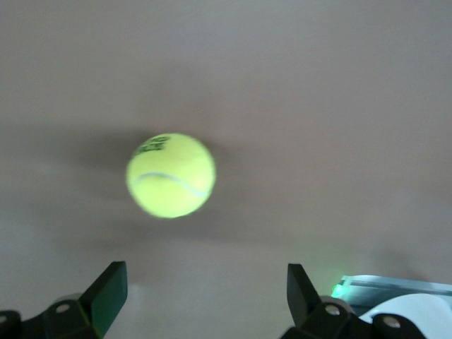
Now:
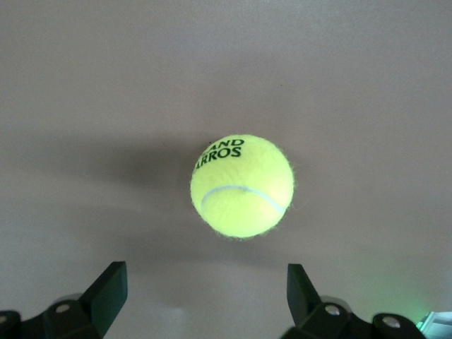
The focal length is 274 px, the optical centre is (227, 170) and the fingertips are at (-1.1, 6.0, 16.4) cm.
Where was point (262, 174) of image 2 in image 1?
[179, 164]
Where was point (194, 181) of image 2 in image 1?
[128, 169]
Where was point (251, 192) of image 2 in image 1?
[169, 179]
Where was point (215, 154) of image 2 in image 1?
[145, 147]
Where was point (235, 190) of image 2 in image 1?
[157, 177]
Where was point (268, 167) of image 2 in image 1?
[184, 159]
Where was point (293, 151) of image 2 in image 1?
[218, 144]
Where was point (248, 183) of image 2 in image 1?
[167, 172]
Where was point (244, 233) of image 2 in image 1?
[171, 214]
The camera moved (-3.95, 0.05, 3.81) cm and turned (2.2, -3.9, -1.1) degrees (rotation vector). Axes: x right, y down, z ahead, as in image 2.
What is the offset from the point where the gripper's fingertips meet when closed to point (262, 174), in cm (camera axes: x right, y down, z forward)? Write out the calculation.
Same point in image 1: (179, 164)
Lens distortion: small
Corrected for the turn = (179, 164) rotated by (-2.2, 3.9, 1.1) degrees = (198, 174)
Disparity in x = 198 - 262 = -64 px
Pixels from centre = 198 - 227 = -29 px
Depth = (focal length * move right - pixels from centre * move ahead) / disparity = (274 * (-3.95) - (-29) * 3.81) / (-64) = (-1082.3 - (-110.49)) / (-64) = -971.81 / (-64) = 15.2 cm
Right of the camera = (x - centre x) * depth / focal length = (262 - 227) * 15.2 / 274 = 1.9 cm
Down from the camera = (y - centre y) * depth / focal length = (174 - 170) * 15.2 / 274 = 0.2 cm
Offset = (right, down, depth) - fingertips = (1.9, 0.2, 15.2) - (-1.1, 6.0, 16.4) = (3.0, -5.8, -1.2) cm
Between the fingers? no
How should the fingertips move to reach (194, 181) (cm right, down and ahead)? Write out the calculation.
Same point in image 1: (128, 169)
Lens distortion: small
Corrected for the turn = (128, 169) rotated by (-2.2, 3.9, 1.1) degrees = (149, 178)
Disparity in x = 149 - 194 = -45 px
Pixels from centre = 149 - 227 = -78 px
Depth = (focal length * move right - pixels from centre * move ahead) / disparity = (274 * (-3.95) - (-78) * 3.81) / (-45) = (-1082.3 - (-297.18)) / (-45) = -785.12 / (-45) = 17.4 cm
Right of the camera = (x - centre x) * depth / focal length = (194 - 227) * 17.4 / 274 = -2.1 cm
Down from the camera = (y - centre y) * depth / focal length = (181 - 170) * 17.4 / 274 = 0.7 cm
Offset = (right, down, depth) - fingertips = (-2.1, 0.7, 17.4) - (-1.1, 6.0, 16.4) = (-1.0, -5.3, 1.0) cm
Between the fingers? no
